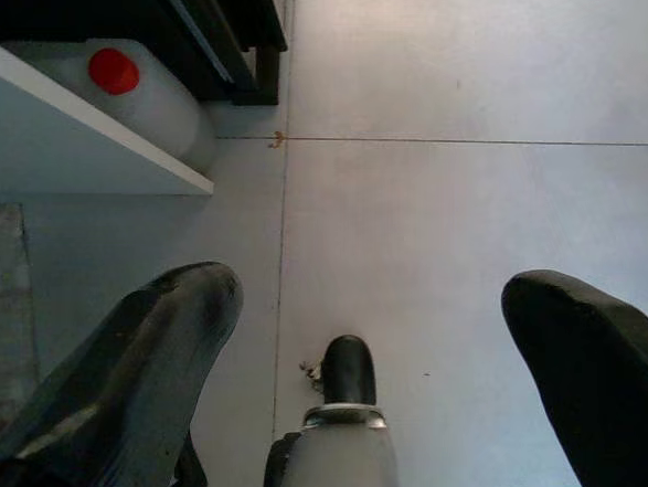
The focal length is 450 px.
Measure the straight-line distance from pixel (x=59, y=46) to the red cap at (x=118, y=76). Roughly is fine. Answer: 86 mm.
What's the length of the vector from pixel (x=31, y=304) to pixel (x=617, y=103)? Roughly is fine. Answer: 930 mm.
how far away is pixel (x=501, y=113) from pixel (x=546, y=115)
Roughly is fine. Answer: 67 mm.
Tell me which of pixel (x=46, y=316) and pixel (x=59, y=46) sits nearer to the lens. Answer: Pixel (x=59, y=46).
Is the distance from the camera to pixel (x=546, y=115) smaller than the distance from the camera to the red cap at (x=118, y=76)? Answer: No.
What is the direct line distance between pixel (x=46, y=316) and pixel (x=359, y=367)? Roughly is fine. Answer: 477 mm.
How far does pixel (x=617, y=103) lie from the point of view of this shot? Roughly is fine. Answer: 643 mm.
